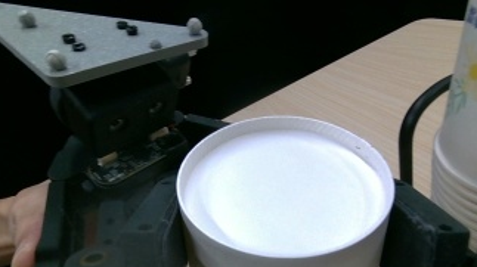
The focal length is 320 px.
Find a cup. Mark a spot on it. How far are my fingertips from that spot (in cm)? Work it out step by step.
Where the fingertips would meet: at (275, 195), depth ≈ 11.2 cm
Cup: at (287, 182), depth ≈ 7.4 cm
Forward = object depth - fingertip depth = 7.4 - 11.2 = -3.8 cm
Right of the fingertips ≈ 0.0 cm
Down from the fingertips ≈ -0.5 cm
Distance = √(forward² + right² + down²) = √((-3.8)² + 0.0² + (-0.5)²) = 3.8 cm
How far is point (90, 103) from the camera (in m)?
0.123
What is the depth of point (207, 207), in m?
0.070
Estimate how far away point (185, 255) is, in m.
0.078
